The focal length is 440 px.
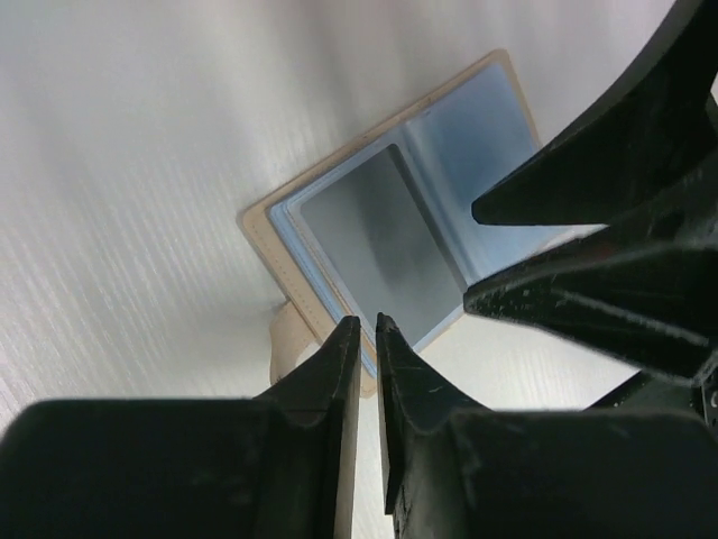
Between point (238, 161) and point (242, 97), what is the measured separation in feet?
0.081

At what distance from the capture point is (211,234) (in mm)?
173

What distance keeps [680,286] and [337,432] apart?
125 mm

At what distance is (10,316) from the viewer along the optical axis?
148mm

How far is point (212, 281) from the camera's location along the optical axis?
0.175 meters

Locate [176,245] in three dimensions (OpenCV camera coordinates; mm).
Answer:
(-72, -10, 168)

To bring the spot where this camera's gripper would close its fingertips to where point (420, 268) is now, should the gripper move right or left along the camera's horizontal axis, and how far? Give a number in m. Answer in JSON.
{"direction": "right", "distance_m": 0.026}

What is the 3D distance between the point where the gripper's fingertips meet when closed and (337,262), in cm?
5.3

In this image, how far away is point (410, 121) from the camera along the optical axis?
0.666ft

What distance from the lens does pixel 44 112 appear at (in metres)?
0.144

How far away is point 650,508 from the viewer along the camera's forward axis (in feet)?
0.096

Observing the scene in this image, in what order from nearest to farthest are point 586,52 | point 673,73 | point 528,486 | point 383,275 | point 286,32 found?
point 528,486, point 673,73, point 286,32, point 383,275, point 586,52

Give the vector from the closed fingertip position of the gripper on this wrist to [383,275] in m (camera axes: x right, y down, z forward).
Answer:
(0.008, -0.017, 0.054)

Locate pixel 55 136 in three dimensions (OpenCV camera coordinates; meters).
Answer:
(-0.105, -0.045, 0.147)

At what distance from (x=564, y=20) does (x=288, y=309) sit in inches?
8.42

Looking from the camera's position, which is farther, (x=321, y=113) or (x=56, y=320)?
(x=321, y=113)

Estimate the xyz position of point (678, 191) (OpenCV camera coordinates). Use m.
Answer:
(0.082, -0.021, 0.113)

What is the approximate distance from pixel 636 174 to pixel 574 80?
0.336ft

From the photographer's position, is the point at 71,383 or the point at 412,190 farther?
the point at 412,190

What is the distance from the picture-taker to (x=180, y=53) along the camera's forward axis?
15.9cm

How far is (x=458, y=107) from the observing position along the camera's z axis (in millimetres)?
213

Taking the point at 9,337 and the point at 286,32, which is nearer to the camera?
the point at 9,337

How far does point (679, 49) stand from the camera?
5.47 inches

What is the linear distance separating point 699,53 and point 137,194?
19.6cm

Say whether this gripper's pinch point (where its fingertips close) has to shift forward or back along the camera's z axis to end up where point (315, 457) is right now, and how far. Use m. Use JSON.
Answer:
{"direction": "back", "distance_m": 0.101}

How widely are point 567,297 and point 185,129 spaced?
0.151 m

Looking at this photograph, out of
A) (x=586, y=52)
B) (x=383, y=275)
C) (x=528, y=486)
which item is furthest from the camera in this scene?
(x=586, y=52)
